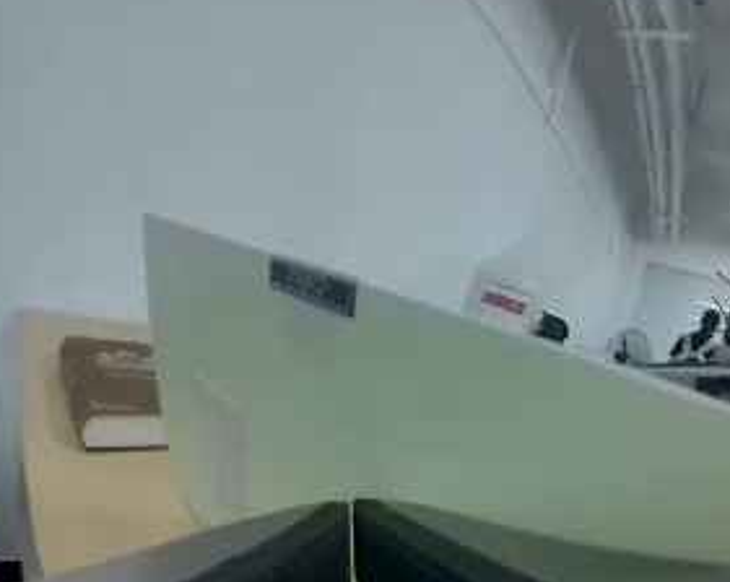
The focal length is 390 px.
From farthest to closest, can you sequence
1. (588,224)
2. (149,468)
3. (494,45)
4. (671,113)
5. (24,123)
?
(588,224), (671,113), (494,45), (24,123), (149,468)

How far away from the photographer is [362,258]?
1.255m

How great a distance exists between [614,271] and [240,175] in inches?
178.40

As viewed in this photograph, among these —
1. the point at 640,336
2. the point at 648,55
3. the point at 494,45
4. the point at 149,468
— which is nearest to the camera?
the point at 149,468

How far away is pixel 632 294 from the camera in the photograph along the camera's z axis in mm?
4581

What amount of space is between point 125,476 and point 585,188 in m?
3.174

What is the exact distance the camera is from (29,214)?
0.587 metres

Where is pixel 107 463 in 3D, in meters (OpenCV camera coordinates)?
(-0.255, 0.173, 0.325)

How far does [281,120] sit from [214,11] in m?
0.299

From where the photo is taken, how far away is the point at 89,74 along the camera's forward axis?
594 millimetres

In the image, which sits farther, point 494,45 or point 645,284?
point 645,284

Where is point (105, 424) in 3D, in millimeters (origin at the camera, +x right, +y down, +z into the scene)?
(-262, 135, 337)

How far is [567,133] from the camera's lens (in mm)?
2225

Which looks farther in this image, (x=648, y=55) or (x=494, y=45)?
(x=648, y=55)

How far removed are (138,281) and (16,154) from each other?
358 mm

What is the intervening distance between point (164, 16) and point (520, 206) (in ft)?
5.925

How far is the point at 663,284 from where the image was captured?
4407mm

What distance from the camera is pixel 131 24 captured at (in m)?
0.615

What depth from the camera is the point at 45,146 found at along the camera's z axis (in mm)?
576

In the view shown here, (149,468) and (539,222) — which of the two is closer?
(149,468)

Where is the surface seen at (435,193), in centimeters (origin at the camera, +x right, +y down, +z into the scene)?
(26.3, -36.4, 143.5)

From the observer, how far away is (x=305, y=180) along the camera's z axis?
40.13 inches

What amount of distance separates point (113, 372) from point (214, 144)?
585 millimetres
